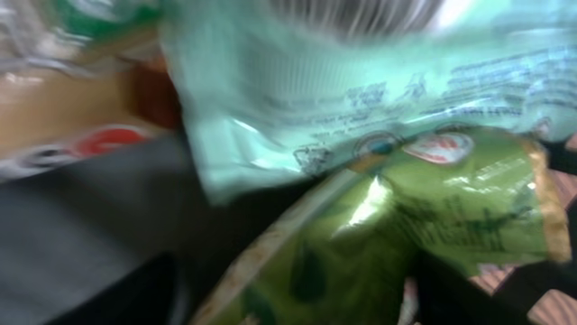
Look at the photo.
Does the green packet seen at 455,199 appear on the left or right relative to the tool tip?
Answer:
Right.
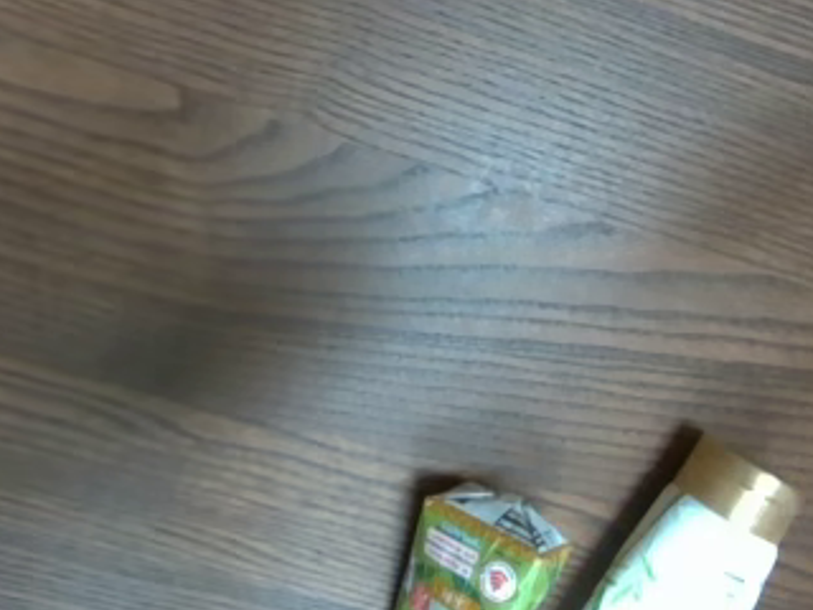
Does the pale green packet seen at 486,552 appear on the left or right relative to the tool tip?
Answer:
Right.
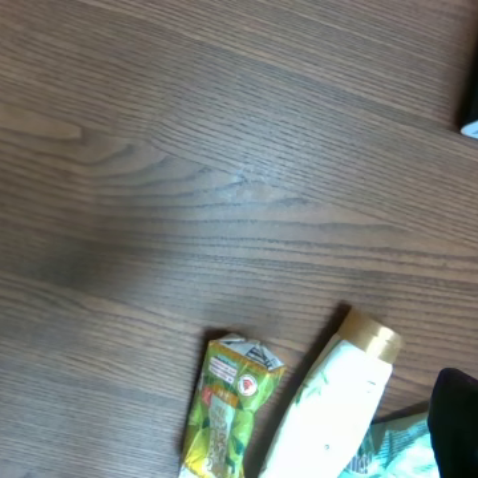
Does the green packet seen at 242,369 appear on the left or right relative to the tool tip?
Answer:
Right.
